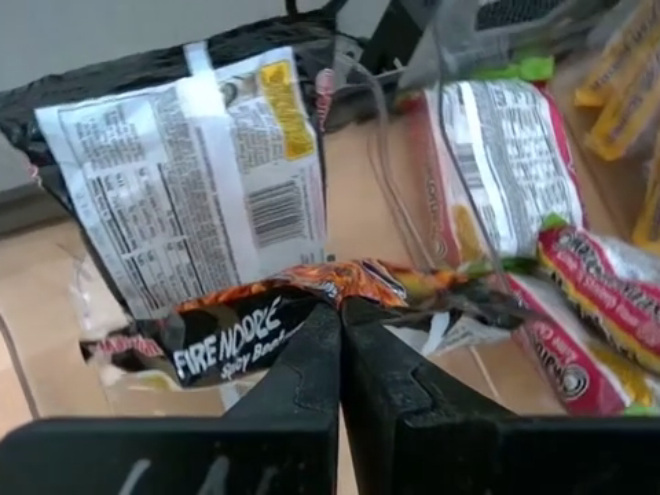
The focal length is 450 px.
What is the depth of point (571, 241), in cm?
25.3
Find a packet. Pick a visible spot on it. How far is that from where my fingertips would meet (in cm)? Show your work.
Where the fingertips would meet: pixel (336, 328), depth ≈ 11.0 cm
Packet: pixel (604, 387), depth ≈ 18.3 cm
Forward = object depth − fingertip depth = 18.3 − 11.0 = 7.3 cm
Right of the fingertips ≈ 11.8 cm
Down from the fingertips ≈ 3.8 cm
Total distance = √(forward² + right² + down²) = √(7.3² + 11.8² + 3.8²) = 14.4 cm
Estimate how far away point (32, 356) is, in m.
0.226
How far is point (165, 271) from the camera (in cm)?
18.3
